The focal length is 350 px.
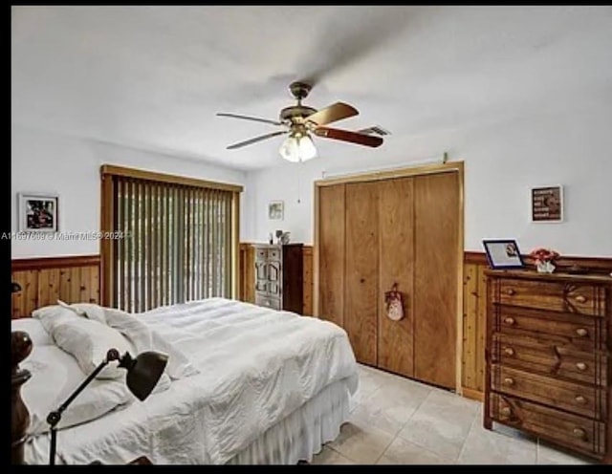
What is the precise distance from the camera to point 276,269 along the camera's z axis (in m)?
4.05

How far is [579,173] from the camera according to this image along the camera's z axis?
2527mm

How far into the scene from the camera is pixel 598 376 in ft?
6.91

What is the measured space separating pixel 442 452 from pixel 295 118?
2.32 meters

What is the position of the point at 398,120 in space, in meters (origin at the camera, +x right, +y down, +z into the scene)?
(0.77, -0.97, 2.88)

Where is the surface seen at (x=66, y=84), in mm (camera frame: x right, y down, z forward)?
(-1475, -939, 2129)

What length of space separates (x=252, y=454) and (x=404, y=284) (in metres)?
2.18

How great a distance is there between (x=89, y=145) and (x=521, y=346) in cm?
405

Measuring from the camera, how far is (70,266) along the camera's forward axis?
10.5 feet

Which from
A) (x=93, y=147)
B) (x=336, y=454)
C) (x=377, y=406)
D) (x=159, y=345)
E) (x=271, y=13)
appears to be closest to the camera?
(x=271, y=13)

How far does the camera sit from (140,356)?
3.57ft

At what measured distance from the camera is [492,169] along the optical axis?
2.92 m

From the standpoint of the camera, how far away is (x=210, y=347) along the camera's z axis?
6.98 ft

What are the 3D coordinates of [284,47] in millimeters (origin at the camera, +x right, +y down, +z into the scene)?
(-107, -940, 1712)

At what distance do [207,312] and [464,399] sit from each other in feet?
7.73

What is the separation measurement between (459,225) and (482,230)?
0.20m

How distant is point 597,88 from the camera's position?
224 cm

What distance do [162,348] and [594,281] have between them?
2.53 meters

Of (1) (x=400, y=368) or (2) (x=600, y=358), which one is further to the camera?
(1) (x=400, y=368)

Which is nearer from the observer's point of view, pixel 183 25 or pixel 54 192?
pixel 183 25

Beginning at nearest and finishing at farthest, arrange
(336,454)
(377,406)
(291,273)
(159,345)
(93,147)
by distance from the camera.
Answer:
(159,345) → (336,454) → (377,406) → (93,147) → (291,273)

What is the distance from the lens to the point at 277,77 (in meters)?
2.04
